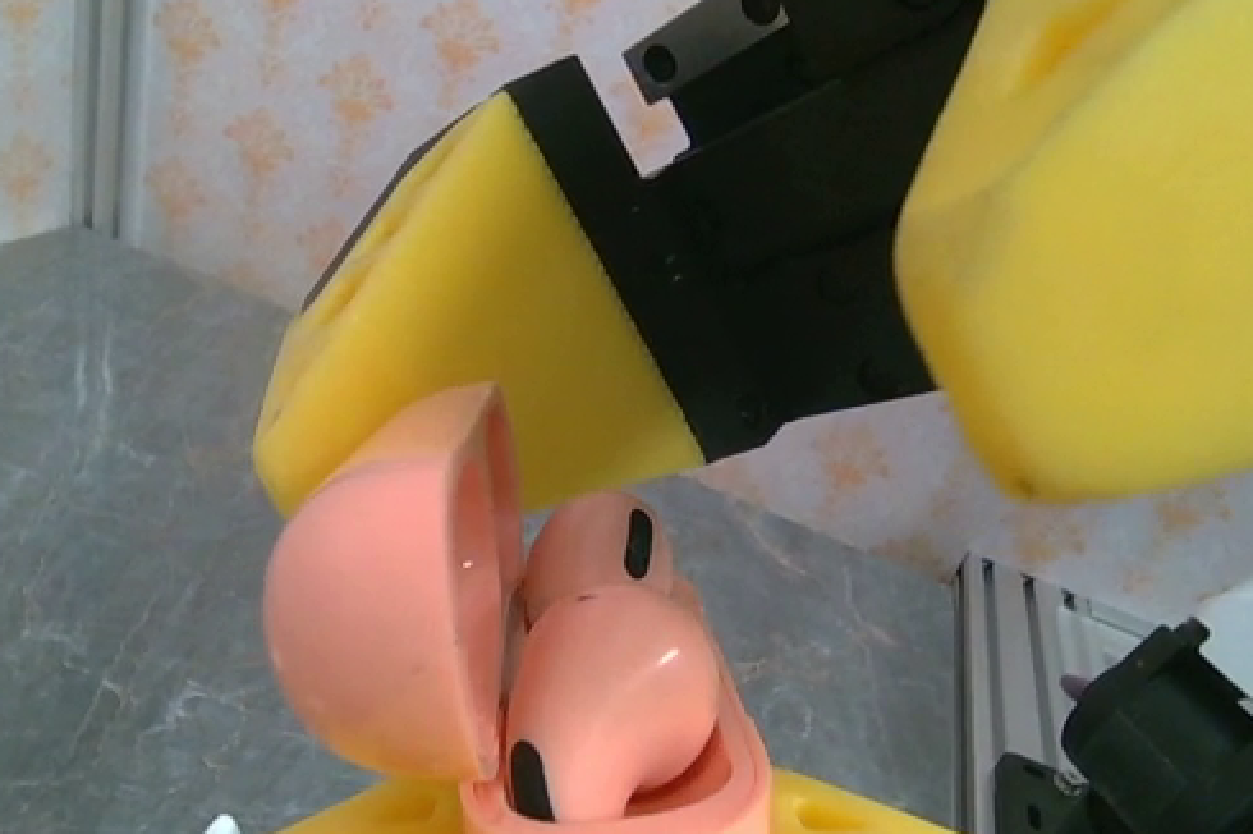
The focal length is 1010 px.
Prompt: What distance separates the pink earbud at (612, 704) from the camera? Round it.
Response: 6 centimeters

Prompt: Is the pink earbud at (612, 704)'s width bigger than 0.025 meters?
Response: no

